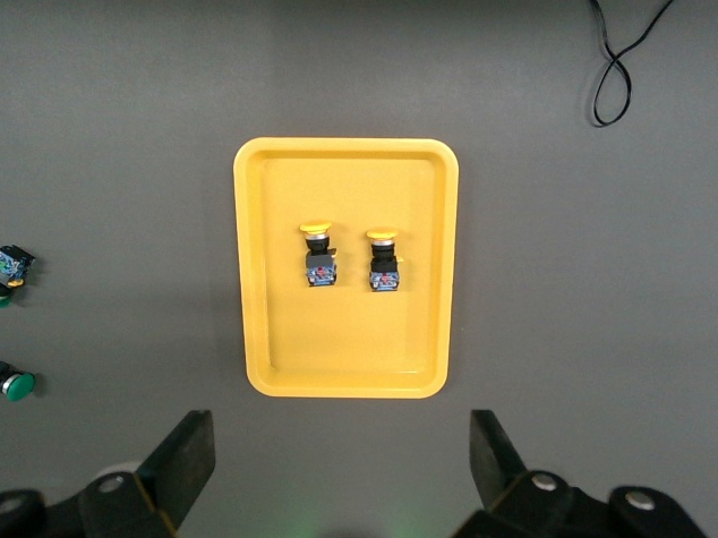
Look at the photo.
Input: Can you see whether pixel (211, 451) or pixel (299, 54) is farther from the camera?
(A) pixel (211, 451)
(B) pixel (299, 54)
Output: B
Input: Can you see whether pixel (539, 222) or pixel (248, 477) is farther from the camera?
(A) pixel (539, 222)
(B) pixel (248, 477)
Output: B
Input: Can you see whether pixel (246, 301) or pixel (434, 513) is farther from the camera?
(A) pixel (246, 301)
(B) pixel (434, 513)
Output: B
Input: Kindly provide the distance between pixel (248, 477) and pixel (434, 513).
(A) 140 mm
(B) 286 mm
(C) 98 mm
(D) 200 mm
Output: B
